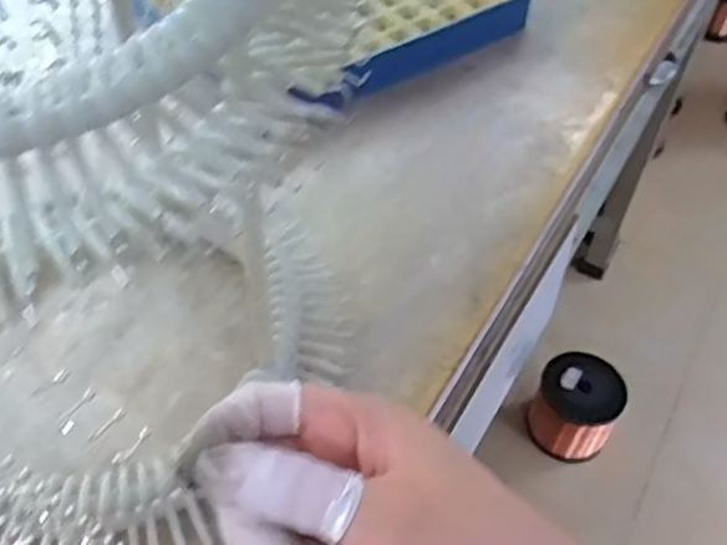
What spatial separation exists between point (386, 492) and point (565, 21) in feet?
1.801

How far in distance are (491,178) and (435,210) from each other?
0.046 meters

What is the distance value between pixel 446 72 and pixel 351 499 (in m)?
0.453

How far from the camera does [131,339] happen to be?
1.375ft

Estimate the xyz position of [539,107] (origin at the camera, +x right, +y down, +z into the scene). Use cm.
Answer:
(13.0, -12.2, 57.0)

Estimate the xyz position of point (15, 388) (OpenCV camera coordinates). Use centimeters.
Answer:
(-17.5, 5.9, 38.4)

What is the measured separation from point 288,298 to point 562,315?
111.9 centimetres

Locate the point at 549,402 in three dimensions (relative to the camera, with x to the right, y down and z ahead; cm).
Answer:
(27.4, 19.2, 114.1)

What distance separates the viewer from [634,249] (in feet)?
4.517

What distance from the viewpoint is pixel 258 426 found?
0.240 m

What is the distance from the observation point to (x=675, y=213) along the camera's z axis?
4.466ft

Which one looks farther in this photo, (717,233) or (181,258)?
(717,233)

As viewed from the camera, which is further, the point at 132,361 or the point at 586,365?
the point at 586,365

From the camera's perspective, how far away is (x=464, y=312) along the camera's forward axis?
0.442 metres

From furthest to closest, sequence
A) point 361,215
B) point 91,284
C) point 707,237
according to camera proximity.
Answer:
1. point 707,237
2. point 361,215
3. point 91,284

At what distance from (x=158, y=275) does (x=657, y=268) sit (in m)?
1.119

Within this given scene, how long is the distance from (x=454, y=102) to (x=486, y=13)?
108 millimetres

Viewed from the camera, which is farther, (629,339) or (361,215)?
(629,339)

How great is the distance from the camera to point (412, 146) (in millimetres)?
542

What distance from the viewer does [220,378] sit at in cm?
40.3

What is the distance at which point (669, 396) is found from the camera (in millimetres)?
1393

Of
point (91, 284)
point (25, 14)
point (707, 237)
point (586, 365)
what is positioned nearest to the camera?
point (25, 14)

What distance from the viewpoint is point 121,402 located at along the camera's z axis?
1.281ft
